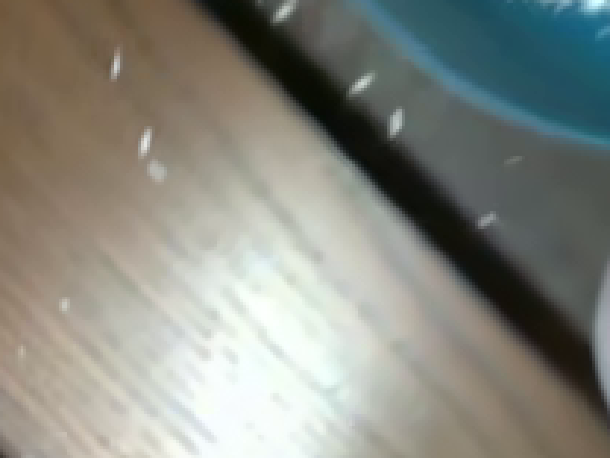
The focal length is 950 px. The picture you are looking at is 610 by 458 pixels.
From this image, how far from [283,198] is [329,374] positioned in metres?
0.054

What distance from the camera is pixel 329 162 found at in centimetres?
28.0

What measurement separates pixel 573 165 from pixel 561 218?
1.5 cm

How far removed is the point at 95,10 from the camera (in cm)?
29.8

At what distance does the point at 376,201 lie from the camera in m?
0.277

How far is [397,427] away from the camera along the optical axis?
0.931 ft

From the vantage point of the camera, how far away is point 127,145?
300mm

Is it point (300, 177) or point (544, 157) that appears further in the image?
point (300, 177)

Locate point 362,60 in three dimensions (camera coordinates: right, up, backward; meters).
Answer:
(0.017, 0.048, -0.272)

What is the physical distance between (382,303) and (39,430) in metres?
0.116

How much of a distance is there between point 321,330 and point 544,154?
84 mm

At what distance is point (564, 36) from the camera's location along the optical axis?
0.812 feet

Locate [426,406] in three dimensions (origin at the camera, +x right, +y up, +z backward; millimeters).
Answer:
(36, -52, -280)

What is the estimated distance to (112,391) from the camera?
311 millimetres

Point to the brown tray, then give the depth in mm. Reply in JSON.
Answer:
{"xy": [453, 218], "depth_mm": 270}

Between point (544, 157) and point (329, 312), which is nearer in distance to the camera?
point (544, 157)

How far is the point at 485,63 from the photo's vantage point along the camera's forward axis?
0.766 feet
